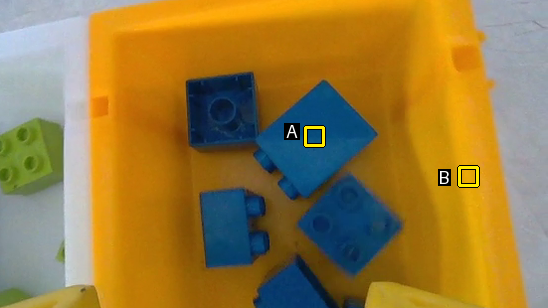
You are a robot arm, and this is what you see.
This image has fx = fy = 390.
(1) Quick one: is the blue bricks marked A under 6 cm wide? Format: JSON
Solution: {"value": true}
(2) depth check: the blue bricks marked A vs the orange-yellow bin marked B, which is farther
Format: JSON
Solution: {"value": "blue bricks"}
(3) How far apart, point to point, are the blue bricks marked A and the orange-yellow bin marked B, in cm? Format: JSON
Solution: {"value_cm": 6.1}
